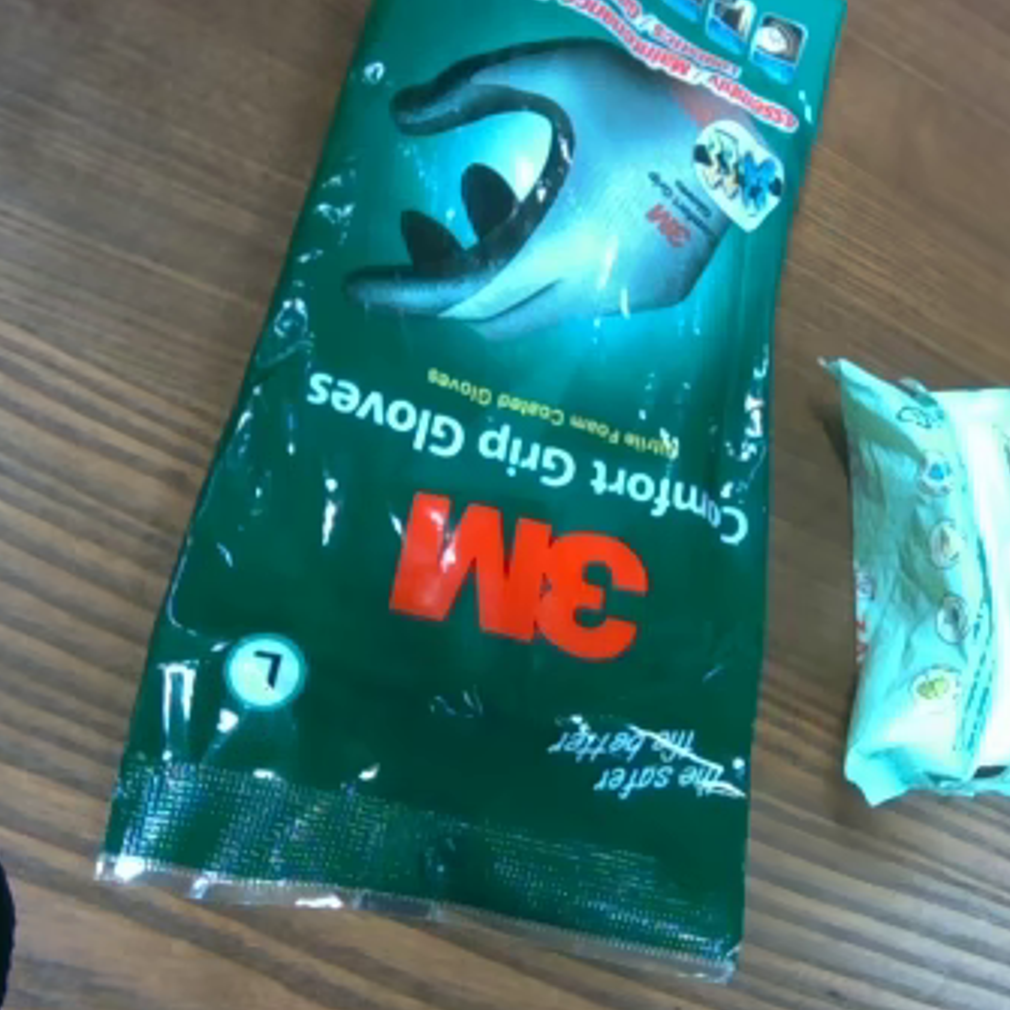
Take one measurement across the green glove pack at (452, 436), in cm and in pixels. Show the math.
Real size ~ 13.2 cm
Edges: (238, 403), (768, 485)
Size in the image = sqrt((768 - 238)**2 + (485 - 403)**2) = 536 px
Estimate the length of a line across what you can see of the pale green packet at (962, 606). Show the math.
Real size ~ 10.6 cm
Edges: (953, 394), (971, 795)
Size in the image = sqrt((971 - 953)**2 + (795 - 394)**2) = 401 px
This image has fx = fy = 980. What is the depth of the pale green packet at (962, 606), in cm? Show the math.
Distance from the camera = focal length * real size / size in the image = 980 * 10.6 / 401 = 25.9 cm
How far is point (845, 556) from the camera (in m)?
0.281
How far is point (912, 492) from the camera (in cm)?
25.3
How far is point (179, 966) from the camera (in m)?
0.195
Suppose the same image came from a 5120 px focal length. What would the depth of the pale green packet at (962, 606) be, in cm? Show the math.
Distance from the camera = focal length * real size / size in the image = 5120 * 10.6 / 401 = 135.3 cm
